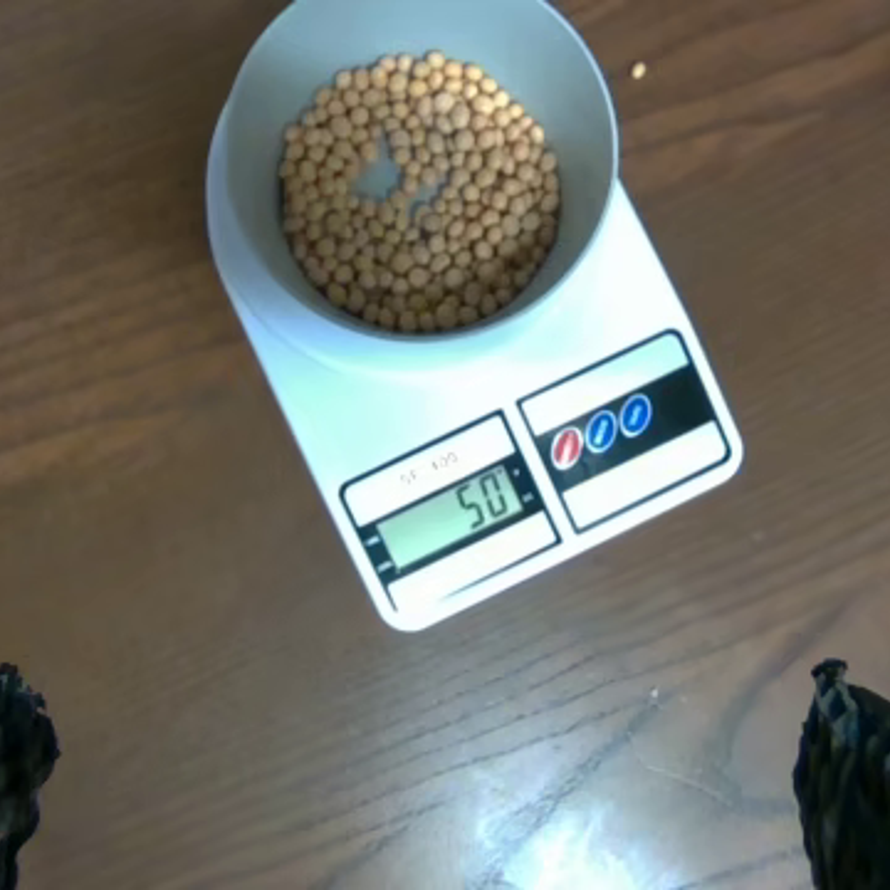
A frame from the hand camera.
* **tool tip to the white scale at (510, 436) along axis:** 19.8 cm
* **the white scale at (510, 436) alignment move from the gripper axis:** right: 2.9 cm, down: 5.5 cm
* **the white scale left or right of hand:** right
